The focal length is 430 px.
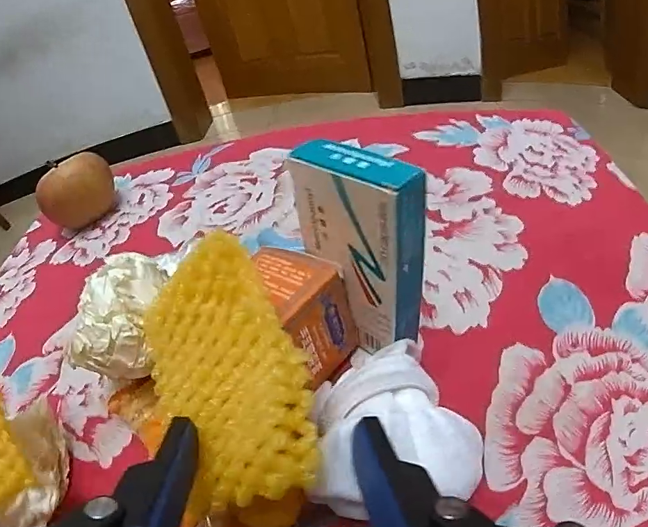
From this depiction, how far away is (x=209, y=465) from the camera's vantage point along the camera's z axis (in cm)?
10.7

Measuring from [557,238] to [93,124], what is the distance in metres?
1.99

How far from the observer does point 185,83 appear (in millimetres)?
1690

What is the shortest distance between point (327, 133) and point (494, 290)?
0.22 metres

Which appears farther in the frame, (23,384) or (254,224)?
(254,224)

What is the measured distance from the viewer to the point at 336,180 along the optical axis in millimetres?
149

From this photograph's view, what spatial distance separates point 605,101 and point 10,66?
2.77m

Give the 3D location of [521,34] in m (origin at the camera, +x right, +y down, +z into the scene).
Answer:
(1.022, -1.182, 1.774)

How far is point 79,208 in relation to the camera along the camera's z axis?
311mm

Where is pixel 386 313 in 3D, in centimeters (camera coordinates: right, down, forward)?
(2.5, 1.9, 16.6)

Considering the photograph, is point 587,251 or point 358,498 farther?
point 587,251

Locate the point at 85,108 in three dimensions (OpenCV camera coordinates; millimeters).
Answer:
(-1045, -743, 1633)

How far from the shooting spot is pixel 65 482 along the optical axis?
152 millimetres

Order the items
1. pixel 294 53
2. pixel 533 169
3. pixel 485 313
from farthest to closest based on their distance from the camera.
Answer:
pixel 294 53
pixel 533 169
pixel 485 313

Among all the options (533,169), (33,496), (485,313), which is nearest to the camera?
(33,496)

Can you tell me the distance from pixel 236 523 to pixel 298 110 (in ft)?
6.17

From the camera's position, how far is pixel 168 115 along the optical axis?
5.638 feet

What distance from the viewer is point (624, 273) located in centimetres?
20.3

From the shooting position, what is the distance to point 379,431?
10.6 cm

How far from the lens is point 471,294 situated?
0.686 feet

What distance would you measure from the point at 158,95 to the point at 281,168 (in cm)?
160.8

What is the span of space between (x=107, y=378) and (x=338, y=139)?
262 mm

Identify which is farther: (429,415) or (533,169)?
(533,169)
